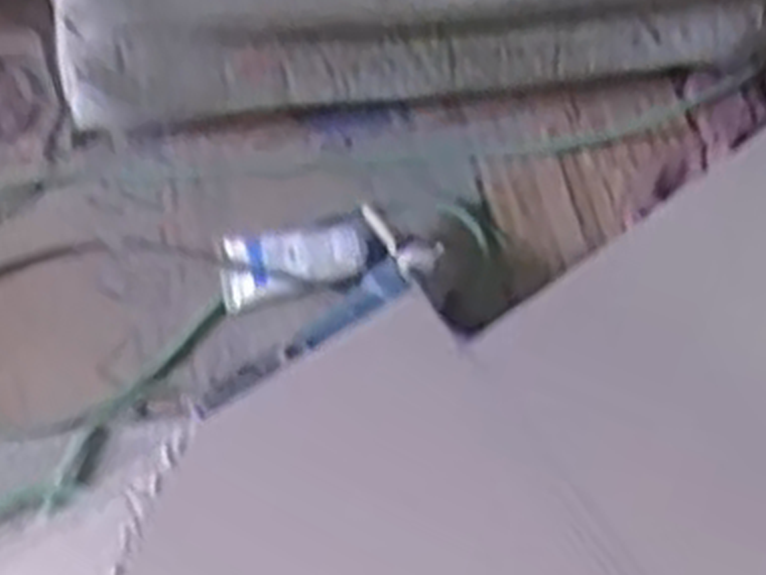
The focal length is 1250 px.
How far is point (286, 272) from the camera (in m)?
1.054
